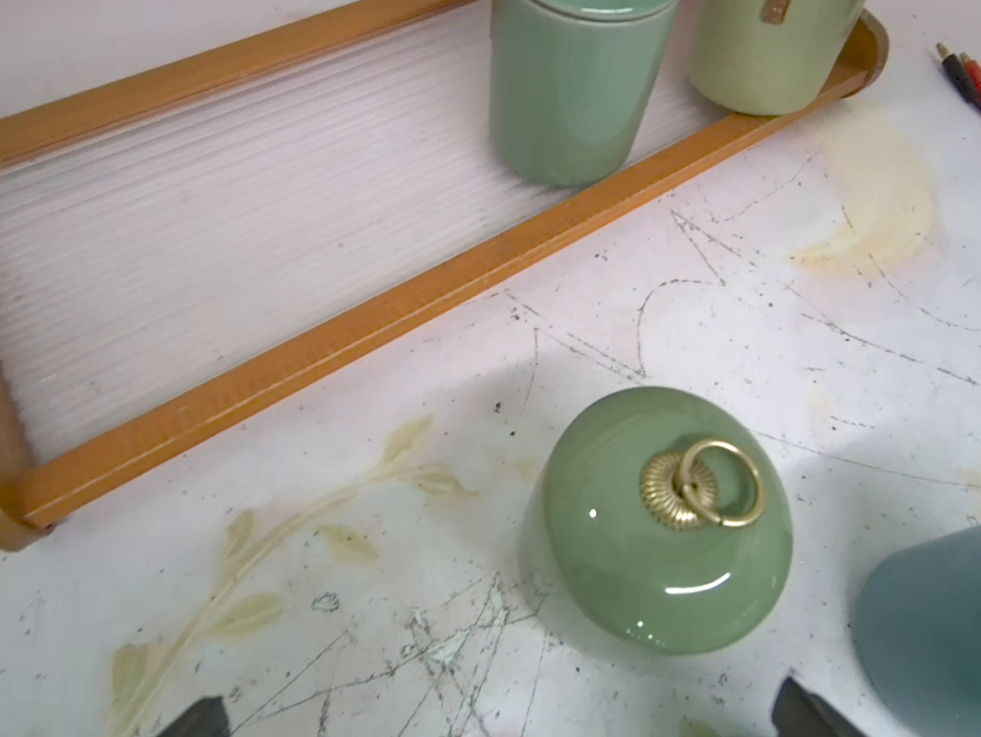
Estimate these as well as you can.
1. To pick up the green jar at <666, 520>, how wide is it across? No need to be exact.
7 cm
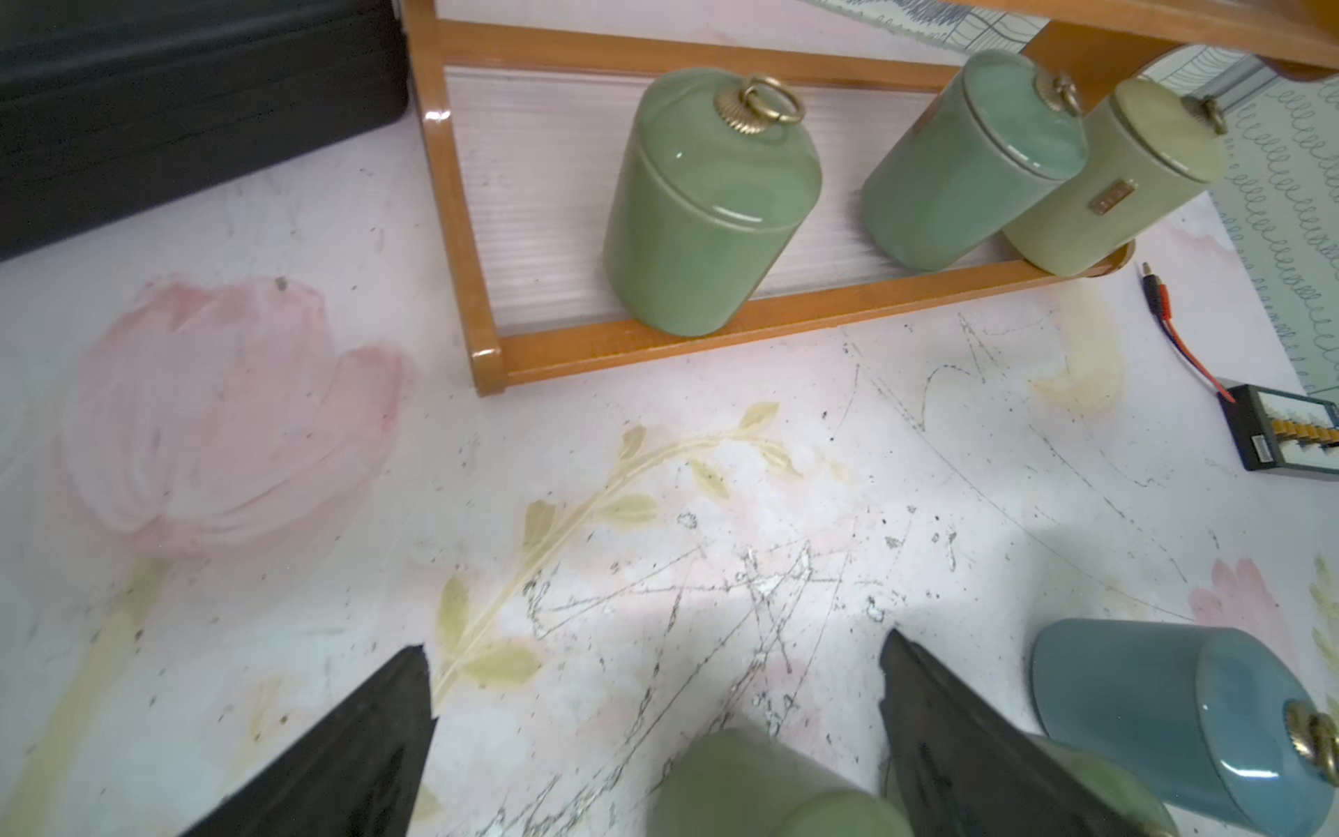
2. To pick up the green canister at <722, 178>, how wide is it across? No need to be exact.
7 cm
